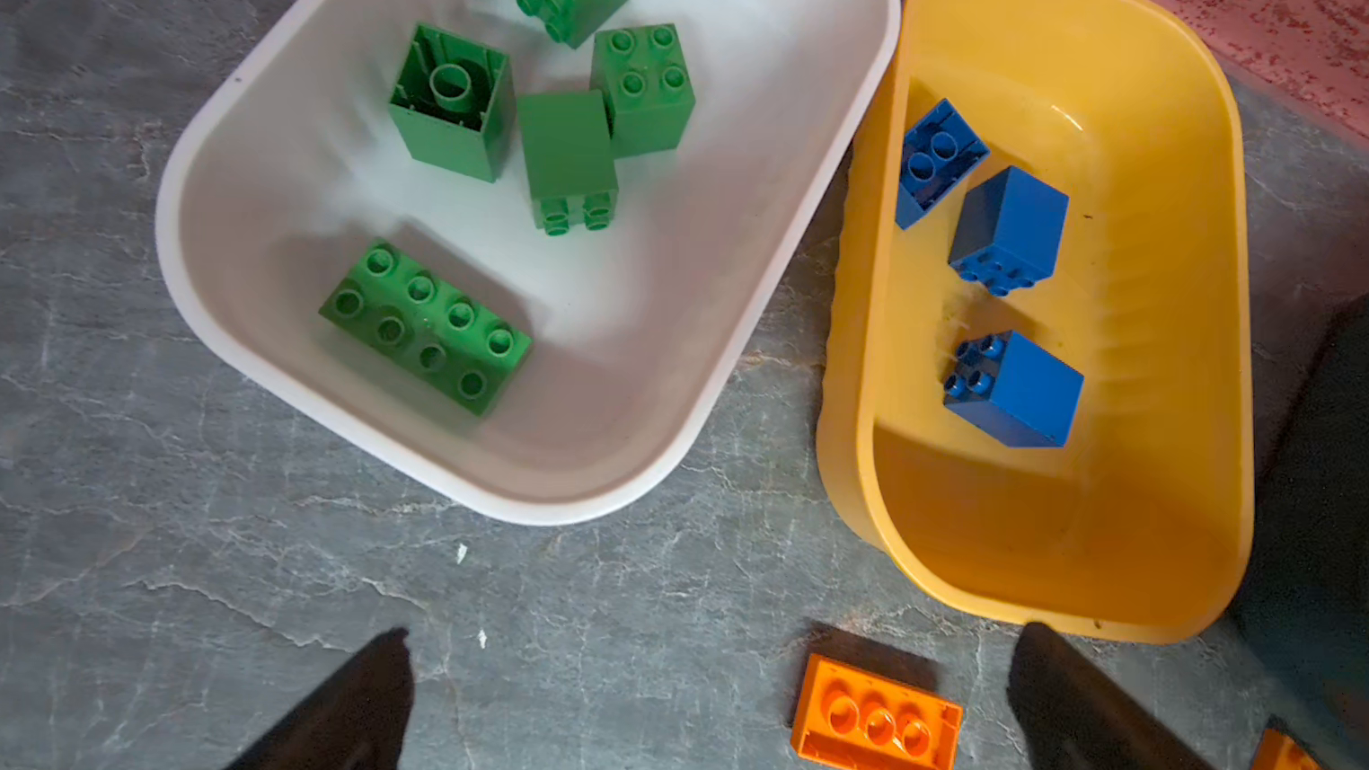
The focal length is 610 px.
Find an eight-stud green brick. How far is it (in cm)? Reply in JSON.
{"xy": [392, 303], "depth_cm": 21.1}
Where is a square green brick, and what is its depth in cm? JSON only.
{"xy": [643, 82], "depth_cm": 22.4}
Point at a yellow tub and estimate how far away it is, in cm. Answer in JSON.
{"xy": [1099, 535], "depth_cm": 27.0}
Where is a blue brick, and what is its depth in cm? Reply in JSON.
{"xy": [1015, 389], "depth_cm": 24.9}
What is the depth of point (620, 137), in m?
0.243
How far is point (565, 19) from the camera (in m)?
0.249
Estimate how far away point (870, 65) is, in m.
0.225
